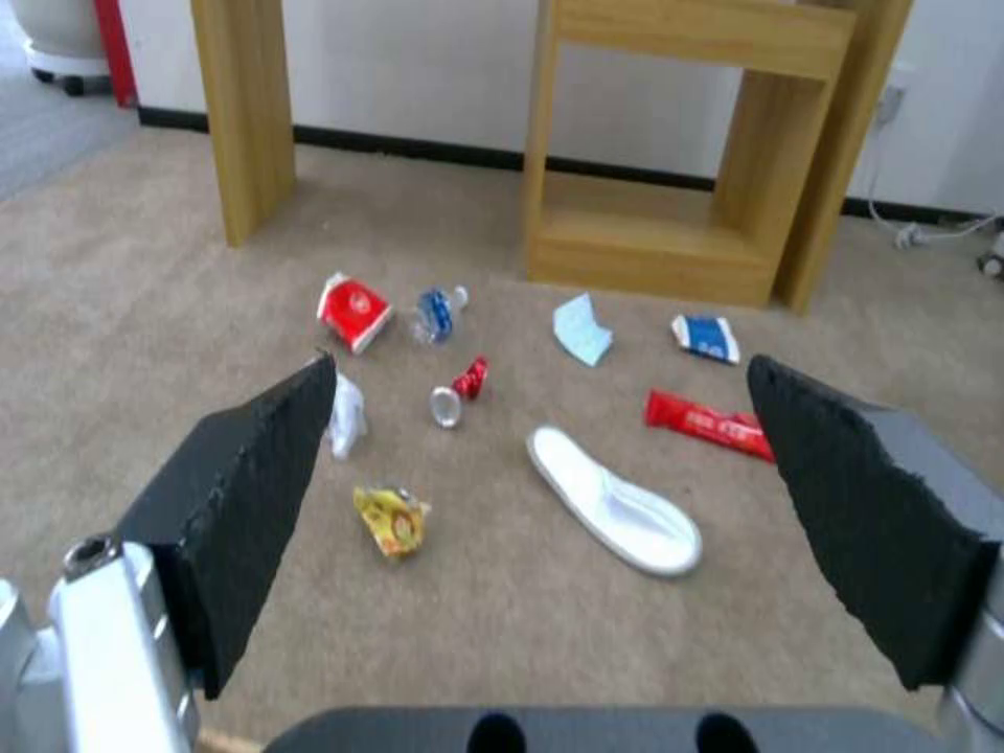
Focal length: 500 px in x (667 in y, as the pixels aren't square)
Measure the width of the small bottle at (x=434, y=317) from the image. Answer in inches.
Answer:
about 3 in
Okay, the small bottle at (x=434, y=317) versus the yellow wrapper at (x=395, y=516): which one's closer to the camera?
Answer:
the yellow wrapper
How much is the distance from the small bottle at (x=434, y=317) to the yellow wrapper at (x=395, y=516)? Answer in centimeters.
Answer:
about 37 cm
